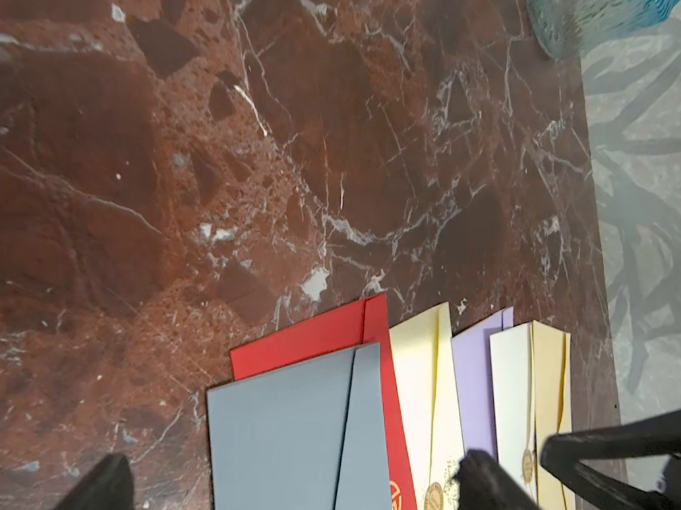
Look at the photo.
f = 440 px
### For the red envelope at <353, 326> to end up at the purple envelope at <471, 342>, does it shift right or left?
Right

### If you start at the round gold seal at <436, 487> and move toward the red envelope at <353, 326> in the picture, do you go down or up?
Up

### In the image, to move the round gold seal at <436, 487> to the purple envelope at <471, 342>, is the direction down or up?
Up

